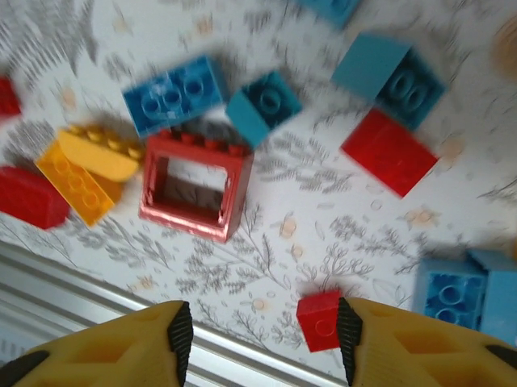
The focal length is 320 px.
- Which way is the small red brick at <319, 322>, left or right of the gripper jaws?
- Measured against the claw, the small red brick at <319, 322> lies right.
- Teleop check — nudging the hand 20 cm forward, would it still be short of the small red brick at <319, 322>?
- no
